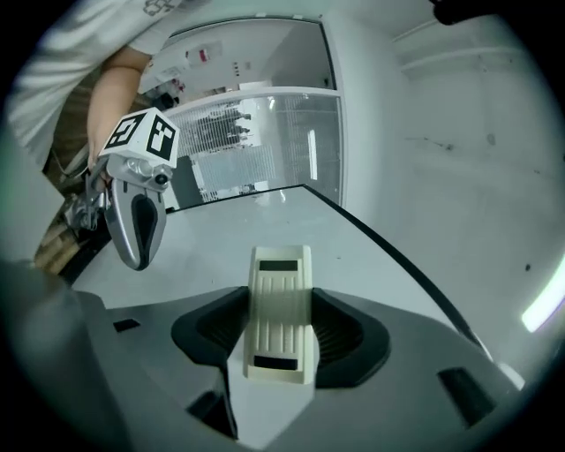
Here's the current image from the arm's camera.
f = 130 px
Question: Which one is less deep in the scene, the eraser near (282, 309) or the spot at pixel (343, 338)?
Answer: Going with the spot at pixel (343, 338).

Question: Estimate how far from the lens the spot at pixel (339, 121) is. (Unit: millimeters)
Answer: 1001mm or so.

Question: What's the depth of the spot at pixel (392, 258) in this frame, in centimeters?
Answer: I'd say 17.2cm.

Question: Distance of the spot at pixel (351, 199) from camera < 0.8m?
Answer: no

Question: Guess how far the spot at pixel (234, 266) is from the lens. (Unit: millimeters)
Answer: The depth is 202mm.

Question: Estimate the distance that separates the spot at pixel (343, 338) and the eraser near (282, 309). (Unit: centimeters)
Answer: They're about 4.5cm apart.

